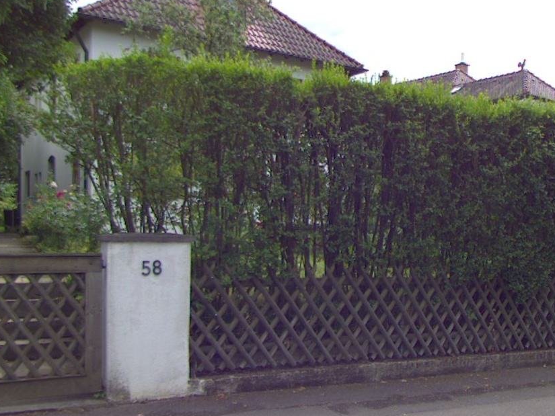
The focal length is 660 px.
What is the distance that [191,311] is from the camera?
6051 mm

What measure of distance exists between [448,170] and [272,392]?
3605 millimetres

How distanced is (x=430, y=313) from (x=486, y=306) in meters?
1.00

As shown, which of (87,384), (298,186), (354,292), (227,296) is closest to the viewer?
(87,384)

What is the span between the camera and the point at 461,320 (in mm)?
7416

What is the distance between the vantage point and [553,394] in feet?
23.1

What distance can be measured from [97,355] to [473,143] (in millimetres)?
4300

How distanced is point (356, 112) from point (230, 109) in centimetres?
122

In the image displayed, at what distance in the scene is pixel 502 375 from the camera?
758 cm

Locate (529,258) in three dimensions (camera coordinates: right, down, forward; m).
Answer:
(3.02, 0.57, 7.69)

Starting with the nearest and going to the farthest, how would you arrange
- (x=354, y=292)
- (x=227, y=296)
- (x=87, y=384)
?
(x=87, y=384) < (x=227, y=296) < (x=354, y=292)

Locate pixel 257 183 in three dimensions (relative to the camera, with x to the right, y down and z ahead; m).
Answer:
(-0.17, -0.22, 6.18)

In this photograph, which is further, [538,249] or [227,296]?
[538,249]

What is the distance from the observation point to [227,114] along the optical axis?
6126mm

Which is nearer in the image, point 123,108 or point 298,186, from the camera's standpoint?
point 123,108

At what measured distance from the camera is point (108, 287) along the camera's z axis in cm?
573

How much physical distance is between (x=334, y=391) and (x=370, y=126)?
2.57 m

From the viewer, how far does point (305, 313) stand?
6.53 m

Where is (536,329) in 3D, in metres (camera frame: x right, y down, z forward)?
(3.26, 1.46, 7.98)

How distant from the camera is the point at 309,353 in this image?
6.63 metres

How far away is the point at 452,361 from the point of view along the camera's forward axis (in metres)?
7.26

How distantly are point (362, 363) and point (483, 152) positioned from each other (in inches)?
104

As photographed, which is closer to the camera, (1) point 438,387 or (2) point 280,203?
(2) point 280,203
